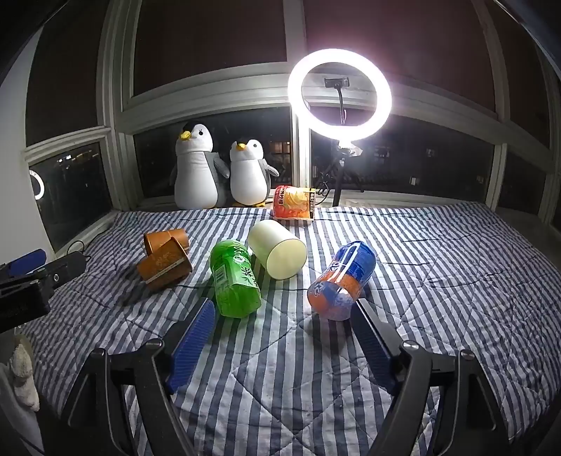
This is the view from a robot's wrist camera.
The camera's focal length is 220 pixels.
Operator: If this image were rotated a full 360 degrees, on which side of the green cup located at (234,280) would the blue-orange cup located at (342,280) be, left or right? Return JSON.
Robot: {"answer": "right"}
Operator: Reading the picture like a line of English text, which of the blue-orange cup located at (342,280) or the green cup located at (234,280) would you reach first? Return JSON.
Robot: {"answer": "the green cup"}
